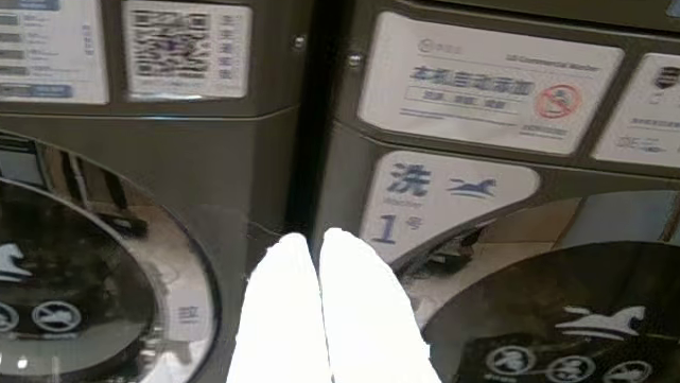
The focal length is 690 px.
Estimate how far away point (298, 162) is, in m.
0.714
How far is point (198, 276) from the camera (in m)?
0.785
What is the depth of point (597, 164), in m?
0.615
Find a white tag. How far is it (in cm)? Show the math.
Position in the image: (494, 88)
Edges: (367, 68), (599, 103)
Size in pixels = √((599 - 367)² + (103 - 68)²) = 235 px
Actual size ≈ 19.3 cm
Distance = focal length × actual size / size in pixels = 690 × 19.3 / 235 = 56.7 cm
